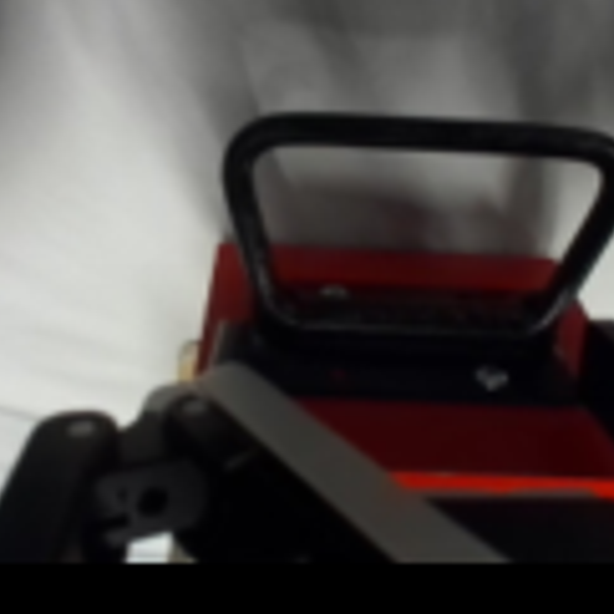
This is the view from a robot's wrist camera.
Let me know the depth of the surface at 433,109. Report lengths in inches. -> 7.1 in.
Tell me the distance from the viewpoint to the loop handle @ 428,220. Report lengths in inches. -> 8.1 in.
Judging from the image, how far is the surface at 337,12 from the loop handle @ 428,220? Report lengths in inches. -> 3.0 in.
